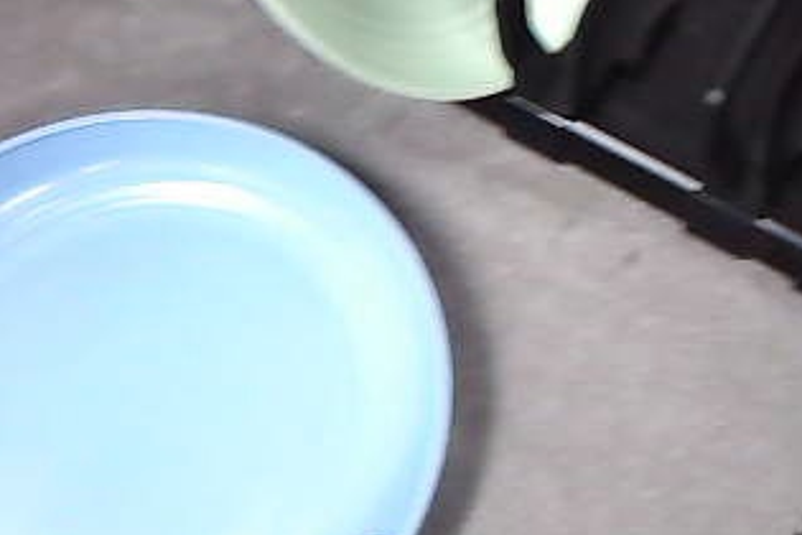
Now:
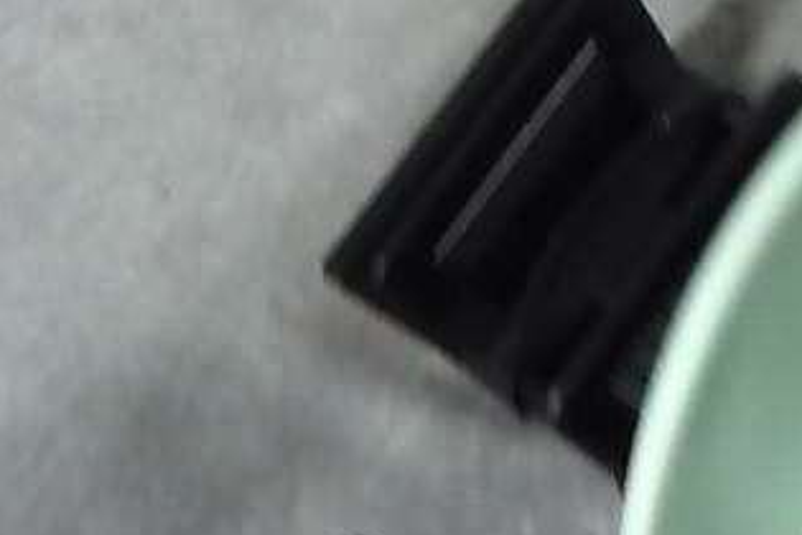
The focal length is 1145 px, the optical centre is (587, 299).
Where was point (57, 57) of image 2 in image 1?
out of view
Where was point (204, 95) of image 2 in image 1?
out of view
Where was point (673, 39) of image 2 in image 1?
out of view
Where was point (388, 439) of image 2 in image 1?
out of view
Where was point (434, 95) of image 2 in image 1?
out of view
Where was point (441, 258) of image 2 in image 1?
out of view
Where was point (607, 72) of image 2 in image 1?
out of view
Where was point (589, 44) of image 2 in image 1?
out of view
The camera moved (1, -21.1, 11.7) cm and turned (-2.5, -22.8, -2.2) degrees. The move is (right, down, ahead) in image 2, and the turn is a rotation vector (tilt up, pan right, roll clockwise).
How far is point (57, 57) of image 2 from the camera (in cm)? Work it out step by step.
Match in image 1: out of view, so can't triangulate
Depth by eye ≈ 48.2 cm
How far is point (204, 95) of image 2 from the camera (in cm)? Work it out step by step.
Match in image 1: out of view, so can't triangulate
Depth by eye ≈ 44.7 cm
